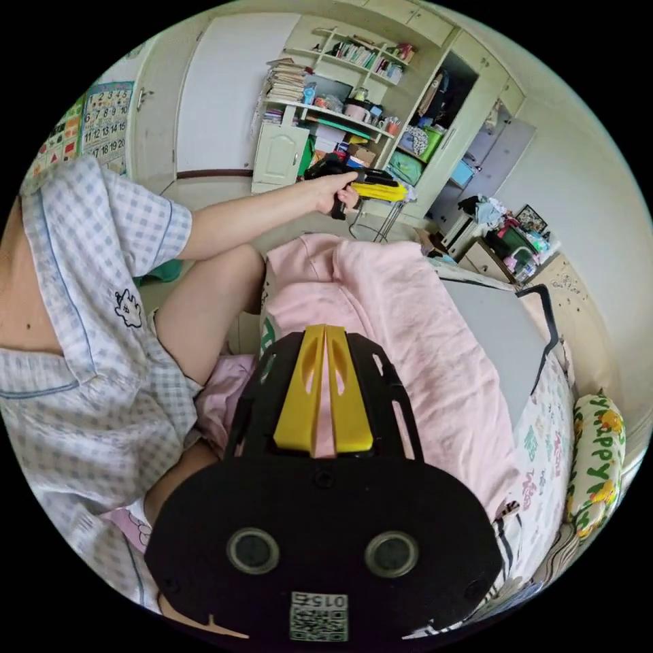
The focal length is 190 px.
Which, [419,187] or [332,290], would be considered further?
[419,187]

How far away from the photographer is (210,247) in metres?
0.275

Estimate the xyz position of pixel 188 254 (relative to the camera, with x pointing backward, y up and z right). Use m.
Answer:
(-0.263, 0.126, -0.240)

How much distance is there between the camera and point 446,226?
1988 mm

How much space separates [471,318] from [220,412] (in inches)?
24.80

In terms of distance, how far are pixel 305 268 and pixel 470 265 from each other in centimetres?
195.2

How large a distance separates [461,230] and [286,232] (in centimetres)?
178.6

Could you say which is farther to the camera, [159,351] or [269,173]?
[269,173]

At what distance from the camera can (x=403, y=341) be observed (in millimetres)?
257

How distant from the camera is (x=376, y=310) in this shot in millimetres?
271

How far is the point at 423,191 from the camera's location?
172.9cm

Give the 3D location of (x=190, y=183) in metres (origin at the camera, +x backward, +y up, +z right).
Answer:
(-1.362, 1.549, -1.464)

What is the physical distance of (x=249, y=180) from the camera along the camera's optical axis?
1.631 meters

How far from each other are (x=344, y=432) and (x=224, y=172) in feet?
8.579

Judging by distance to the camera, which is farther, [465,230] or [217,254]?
[465,230]

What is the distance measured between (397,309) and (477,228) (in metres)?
2.027

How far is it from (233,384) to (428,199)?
2.678m

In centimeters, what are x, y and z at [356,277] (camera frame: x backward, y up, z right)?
(-28.0, 7.6, 4.4)

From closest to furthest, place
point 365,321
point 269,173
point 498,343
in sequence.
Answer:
point 365,321 → point 498,343 → point 269,173

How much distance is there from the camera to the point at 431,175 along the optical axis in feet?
5.043

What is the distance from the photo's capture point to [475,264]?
4.758 ft

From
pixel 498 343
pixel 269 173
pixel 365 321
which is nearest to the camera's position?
pixel 365 321

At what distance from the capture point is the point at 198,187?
4.419 feet
